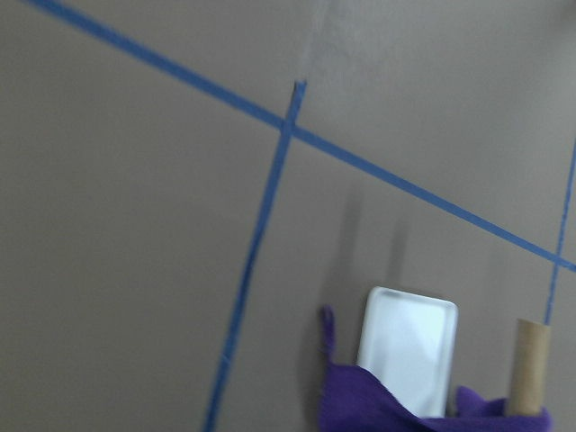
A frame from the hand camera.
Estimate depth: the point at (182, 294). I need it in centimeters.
29.7cm.
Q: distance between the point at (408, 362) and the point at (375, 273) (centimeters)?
9.5cm.
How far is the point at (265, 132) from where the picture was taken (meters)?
0.326m.
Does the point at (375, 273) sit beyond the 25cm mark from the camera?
Yes.
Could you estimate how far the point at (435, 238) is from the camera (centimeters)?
41.8cm.
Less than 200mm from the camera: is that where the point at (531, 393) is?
No.
